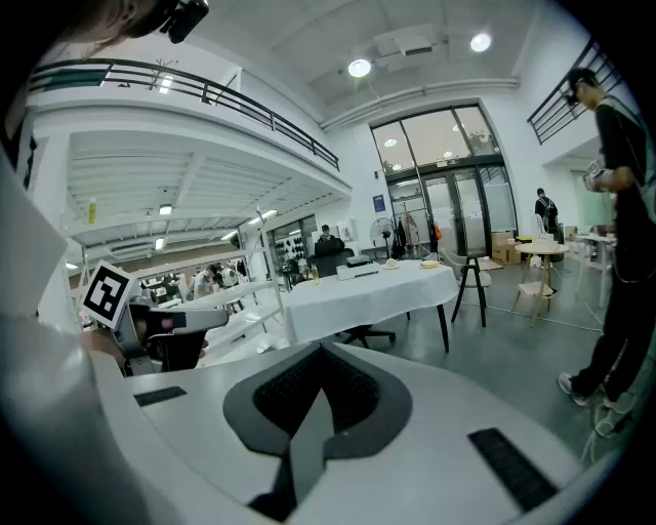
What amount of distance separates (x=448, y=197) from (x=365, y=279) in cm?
419.2

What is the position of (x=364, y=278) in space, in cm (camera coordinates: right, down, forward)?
(29.9, 8.5, 114.8)

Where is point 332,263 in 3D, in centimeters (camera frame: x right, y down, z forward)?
(8.5, -4.4, 166.3)

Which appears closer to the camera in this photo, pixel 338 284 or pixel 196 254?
pixel 338 284

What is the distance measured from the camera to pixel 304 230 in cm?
559.6

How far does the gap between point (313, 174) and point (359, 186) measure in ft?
6.654

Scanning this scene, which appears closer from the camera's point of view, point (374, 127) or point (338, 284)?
point (338, 284)

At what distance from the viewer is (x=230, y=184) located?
8.240ft

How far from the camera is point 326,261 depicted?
1648 millimetres

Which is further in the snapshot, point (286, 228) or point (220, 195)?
point (286, 228)

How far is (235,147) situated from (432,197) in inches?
177.79

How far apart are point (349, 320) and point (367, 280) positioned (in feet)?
1.144

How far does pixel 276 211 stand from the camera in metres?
3.954

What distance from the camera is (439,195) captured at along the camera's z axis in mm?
3414

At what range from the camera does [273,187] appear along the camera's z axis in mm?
3246

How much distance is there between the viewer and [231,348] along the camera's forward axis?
1.933 m

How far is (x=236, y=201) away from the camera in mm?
3329

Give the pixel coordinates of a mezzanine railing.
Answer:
(206,87)
